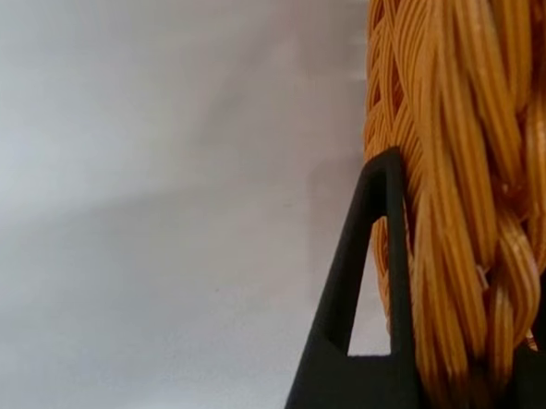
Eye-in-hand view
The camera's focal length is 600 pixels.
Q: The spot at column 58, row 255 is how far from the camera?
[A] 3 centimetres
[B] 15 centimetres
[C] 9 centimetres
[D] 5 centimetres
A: B
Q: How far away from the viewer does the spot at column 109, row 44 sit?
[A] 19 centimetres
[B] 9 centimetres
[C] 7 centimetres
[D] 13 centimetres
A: D
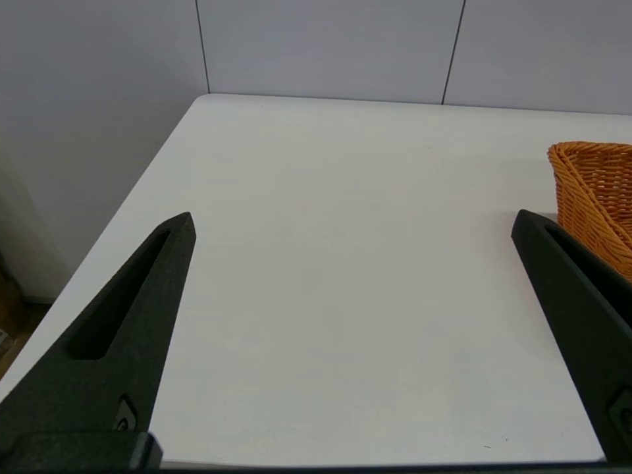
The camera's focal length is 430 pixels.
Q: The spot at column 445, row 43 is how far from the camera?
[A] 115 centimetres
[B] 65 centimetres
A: B
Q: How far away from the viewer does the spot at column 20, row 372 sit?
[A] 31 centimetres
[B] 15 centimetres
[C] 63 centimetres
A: A
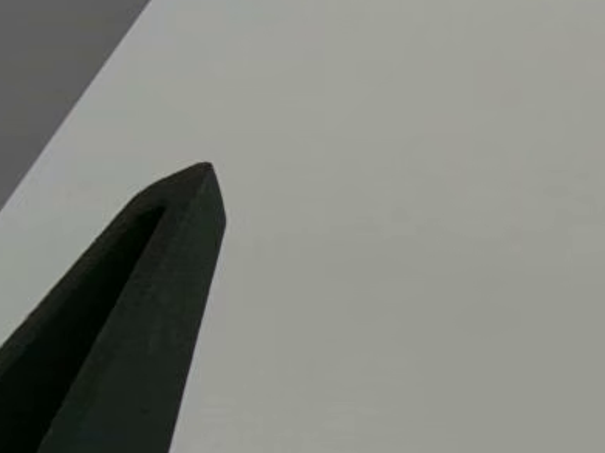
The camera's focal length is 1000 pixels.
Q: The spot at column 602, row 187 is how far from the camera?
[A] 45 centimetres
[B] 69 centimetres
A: A
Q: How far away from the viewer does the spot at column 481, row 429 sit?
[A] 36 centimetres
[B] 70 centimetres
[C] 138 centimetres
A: A
